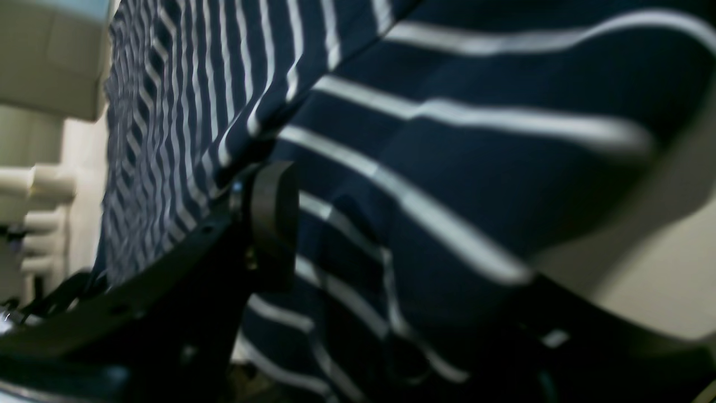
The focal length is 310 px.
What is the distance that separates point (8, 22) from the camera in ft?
1.596

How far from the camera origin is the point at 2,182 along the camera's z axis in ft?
2.097
